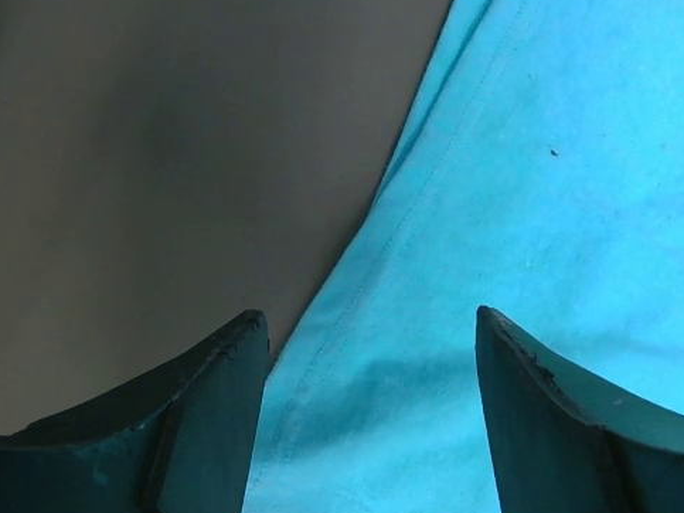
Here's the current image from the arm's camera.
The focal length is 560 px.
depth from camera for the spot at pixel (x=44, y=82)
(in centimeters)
14.8 centimeters.
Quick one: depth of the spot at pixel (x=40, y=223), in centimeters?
15.0 centimeters.
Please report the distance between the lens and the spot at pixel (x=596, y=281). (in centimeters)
18.0 centimeters.
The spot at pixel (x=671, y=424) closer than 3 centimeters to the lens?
Nope.
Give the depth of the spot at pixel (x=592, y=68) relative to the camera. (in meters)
0.175 meters.
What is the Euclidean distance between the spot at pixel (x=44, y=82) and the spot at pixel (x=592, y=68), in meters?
0.163 meters.
